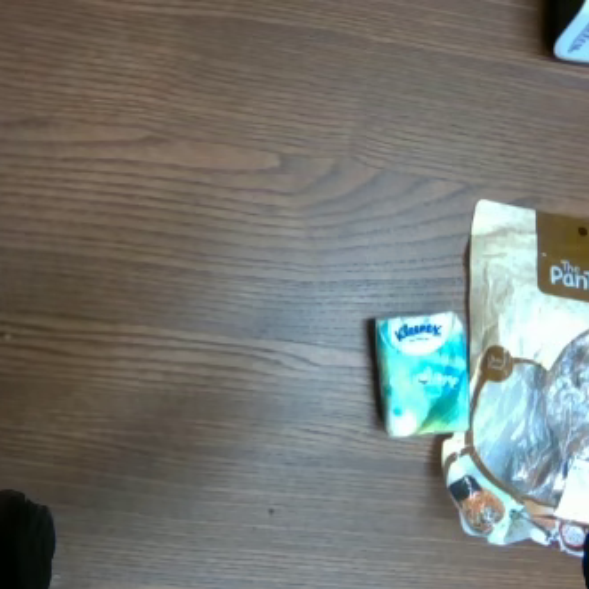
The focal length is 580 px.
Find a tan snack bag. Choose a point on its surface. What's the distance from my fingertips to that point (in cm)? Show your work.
Where the fingertips would meet: pixel (308, 526), depth ≈ 9.5 cm
Tan snack bag: pixel (572, 294), depth ≈ 37.8 cm
Ahead = object depth − fingertip depth = 37.8 − 9.5 = 28.3 cm
Right of the fingertips ≈ 17.0 cm
Down from the fingertips ≈ -5.2 cm
Total distance = √(ahead² + right² + down²) = √(28.3² + 17.0² + (-5.2)²) = 33.4 cm
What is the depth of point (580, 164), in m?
0.415
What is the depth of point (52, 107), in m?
0.364
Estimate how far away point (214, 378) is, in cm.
37.3
